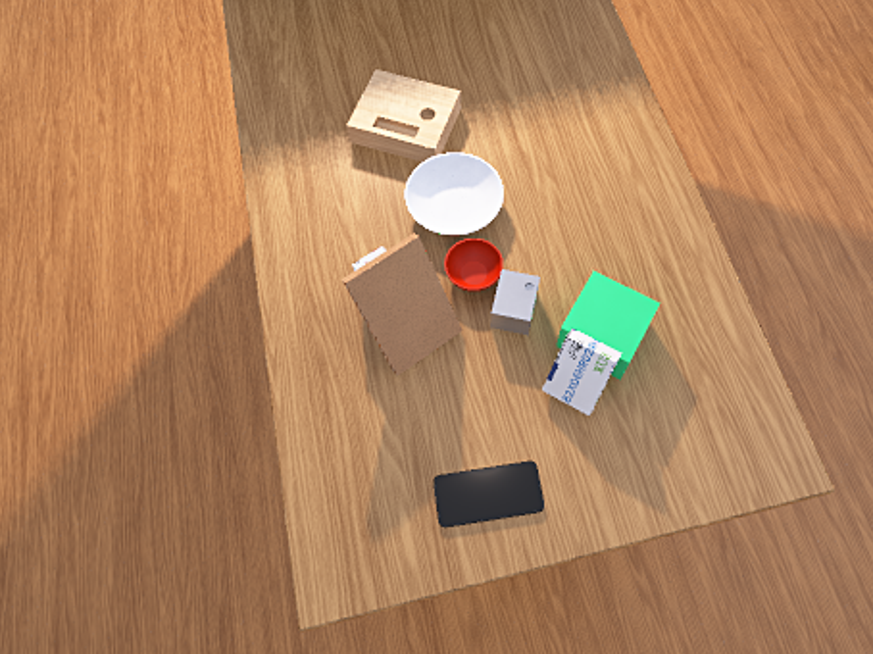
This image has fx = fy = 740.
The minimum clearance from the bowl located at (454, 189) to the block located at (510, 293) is 9 centimeters.
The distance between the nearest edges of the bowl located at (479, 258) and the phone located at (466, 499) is 26 centimeters.
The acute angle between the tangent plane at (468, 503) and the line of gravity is 90 deg.
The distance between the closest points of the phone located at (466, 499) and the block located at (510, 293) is 19 centimeters.
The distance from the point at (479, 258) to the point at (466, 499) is 38 centimeters.
